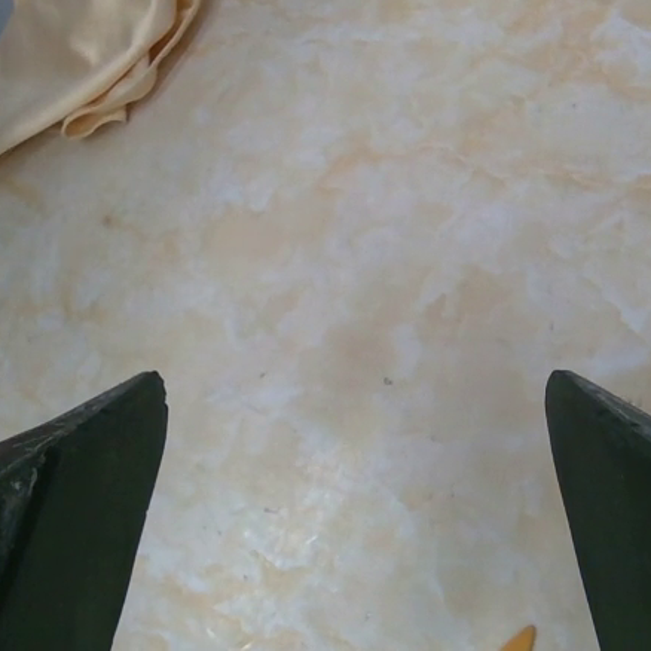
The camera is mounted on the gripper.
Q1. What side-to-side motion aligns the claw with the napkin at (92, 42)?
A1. left 7.1 inches

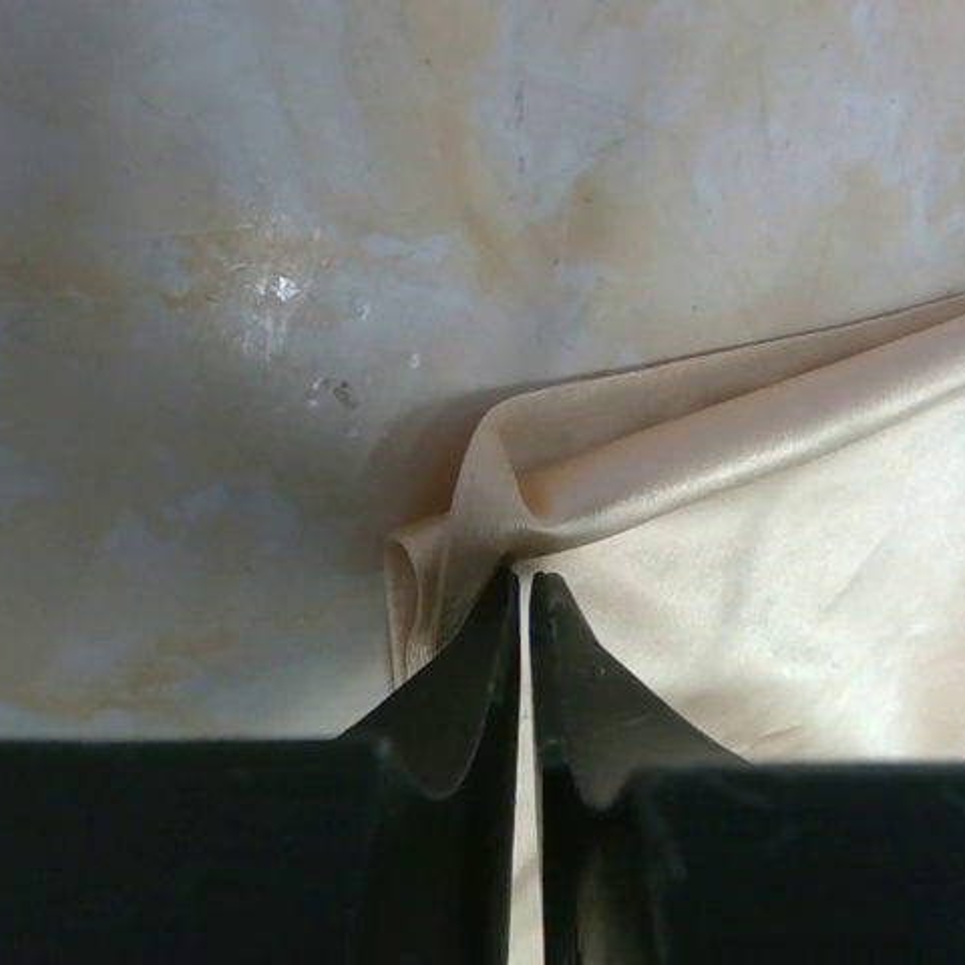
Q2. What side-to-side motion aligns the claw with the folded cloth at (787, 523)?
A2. right 2.4 inches

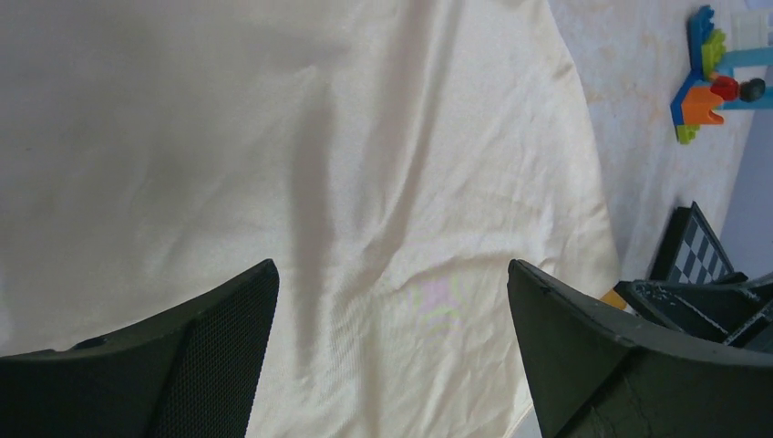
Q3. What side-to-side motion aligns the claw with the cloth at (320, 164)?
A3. left 1.6 inches

